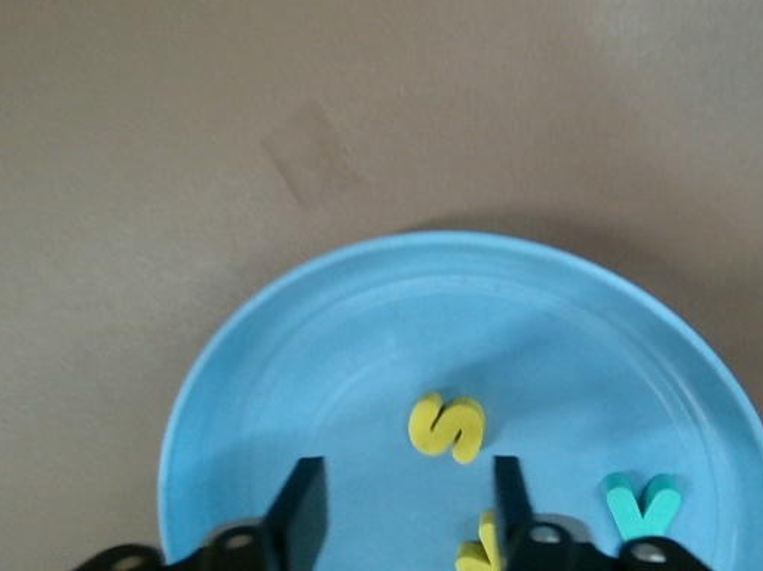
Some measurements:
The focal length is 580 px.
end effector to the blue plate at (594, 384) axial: 1.8 cm
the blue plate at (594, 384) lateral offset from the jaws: Right by 5.7 cm
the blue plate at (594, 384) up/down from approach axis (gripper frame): Up by 2.4 cm
